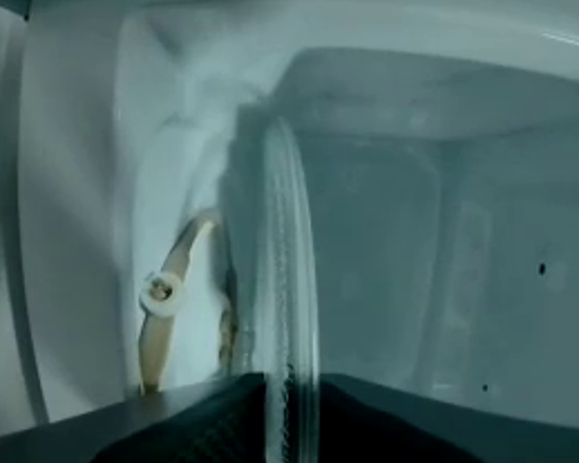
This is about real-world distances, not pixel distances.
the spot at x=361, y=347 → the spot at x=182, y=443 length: 24.4 cm
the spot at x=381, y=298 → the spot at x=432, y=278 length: 4.6 cm
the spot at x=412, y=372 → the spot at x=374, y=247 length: 12.2 cm
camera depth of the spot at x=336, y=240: 27.2 cm
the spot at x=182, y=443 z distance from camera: 6.6 cm
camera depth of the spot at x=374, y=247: 27.1 cm
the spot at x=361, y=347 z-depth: 28.8 cm
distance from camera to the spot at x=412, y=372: 28.7 cm
